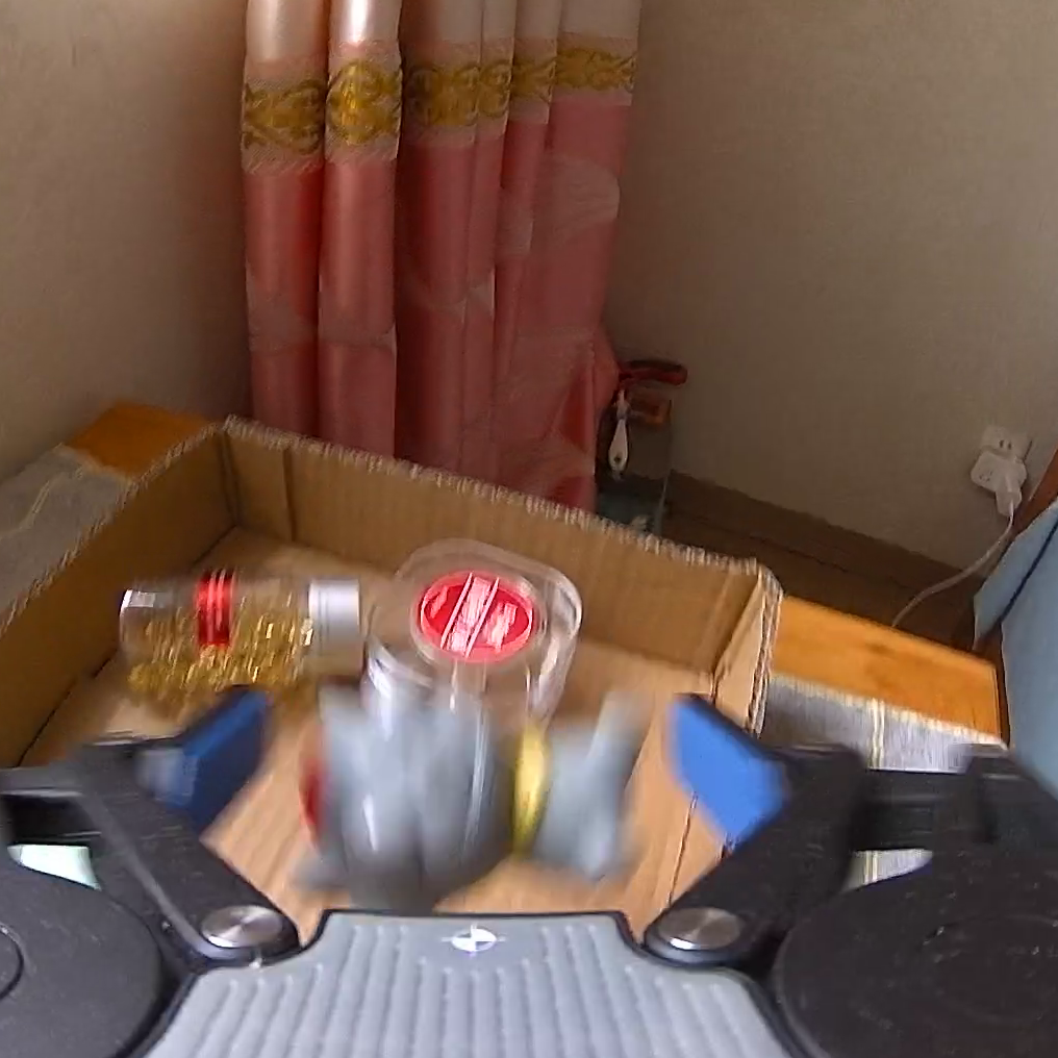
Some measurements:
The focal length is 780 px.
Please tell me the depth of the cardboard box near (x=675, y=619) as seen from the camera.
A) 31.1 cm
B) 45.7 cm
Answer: A)
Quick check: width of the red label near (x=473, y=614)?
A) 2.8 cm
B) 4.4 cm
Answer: B)
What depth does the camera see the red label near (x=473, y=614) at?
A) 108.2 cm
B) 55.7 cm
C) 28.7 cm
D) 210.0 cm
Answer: C)
